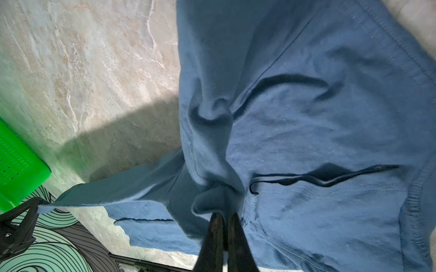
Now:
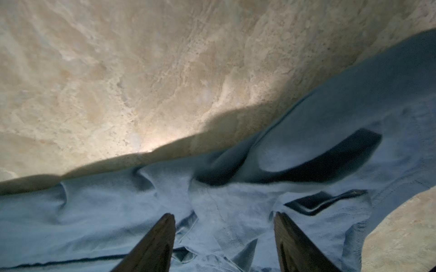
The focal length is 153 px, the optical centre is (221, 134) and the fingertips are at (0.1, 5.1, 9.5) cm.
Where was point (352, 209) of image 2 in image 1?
[381, 185]
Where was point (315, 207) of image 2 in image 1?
[331, 180]
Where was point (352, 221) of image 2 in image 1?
[393, 202]
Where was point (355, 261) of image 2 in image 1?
[417, 253]
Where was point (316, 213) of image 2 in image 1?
[332, 185]
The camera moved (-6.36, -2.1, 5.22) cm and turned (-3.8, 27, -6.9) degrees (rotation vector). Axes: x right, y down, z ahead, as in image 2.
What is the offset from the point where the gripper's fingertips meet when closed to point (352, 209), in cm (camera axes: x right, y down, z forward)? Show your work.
In image 1: (381, 185)
Lens distortion: small
Without the rotation = (381, 185) rotated by (3.8, -27, 6.9) degrees = (269, 172)
Disparity in x = 269 − 352 = -83 px
Pixels from centre = 269 − 221 = 48 px
Depth = (focal length × move right − pixels from centre × move ahead) ÷ disparity = (153 × (-6.36) − 48 × 5.22) ÷ (-83) = (-973.08 − 250.56) ÷ (-83) = -1223.64 ÷ (-83) = 14.7 cm
Right of the camera ≈ 12.6 cm
Down from the camera ≈ 6.8 cm
From the fingertips = (right, down, depth) − fingertips = (12.6, 6.8, 14.7) − (0.1, 5.1, 9.5) = (12.5, 1.7, 5.2) cm
Between the fingers? no
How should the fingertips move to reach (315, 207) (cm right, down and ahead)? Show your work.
In image 1: (331, 180)
Lens distortion: small
Without the rotation = (331, 180) rotated by (3.8, -27, 6.9) degrees = (239, 169)
Disparity in x = 239 − 315 = -76 px
Pixels from centre = 239 − 221 = 18 px
Depth = (focal length × move right − pixels from centre × move ahead) ÷ disparity = (153 × (-6.36) − 18 × 5.22) ÷ (-76) = (-973.08 − 93.96) ÷ (-76) = -1067.04 ÷ (-76) = 14.0 cm
Right of the camera ≈ 8.6 cm
Down from the camera ≈ 6.3 cm
From the fingertips = (right, down, depth) − fingertips = (8.6, 6.3, 14.0) − (0.1, 5.1, 9.5) = (8.5, 1.2, 4.5) cm
Between the fingers? no
